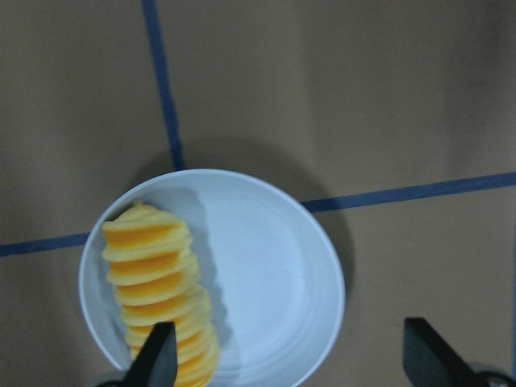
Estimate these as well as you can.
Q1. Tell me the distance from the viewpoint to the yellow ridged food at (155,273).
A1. roughly 259 mm

